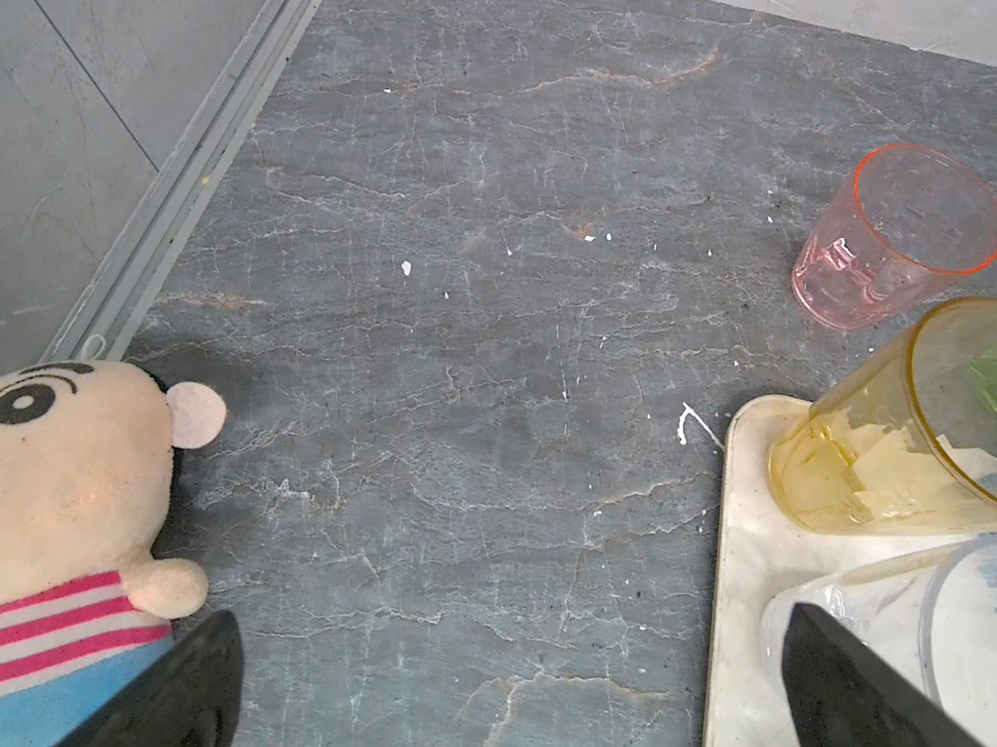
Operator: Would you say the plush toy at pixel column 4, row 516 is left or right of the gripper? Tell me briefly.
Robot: Left, I think.
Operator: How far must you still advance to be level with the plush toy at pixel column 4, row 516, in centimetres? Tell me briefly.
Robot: 10.3 cm along the approach axis.
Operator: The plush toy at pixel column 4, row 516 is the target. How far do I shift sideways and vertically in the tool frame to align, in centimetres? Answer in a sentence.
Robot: It's 20.3 cm left and 7.0 cm down.
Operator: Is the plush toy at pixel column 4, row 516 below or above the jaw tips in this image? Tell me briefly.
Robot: The plush toy at pixel column 4, row 516 appears above the jaw tips in the image.
